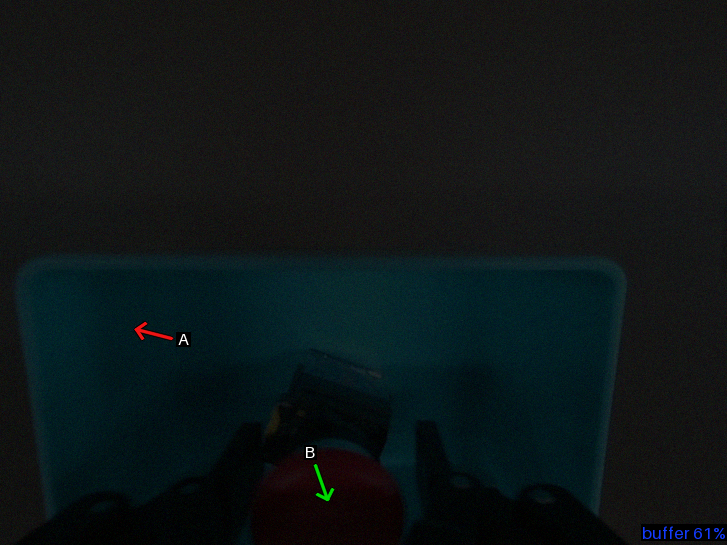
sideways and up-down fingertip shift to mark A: Left 0.064m; up 0.047m.
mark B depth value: 0.101m.
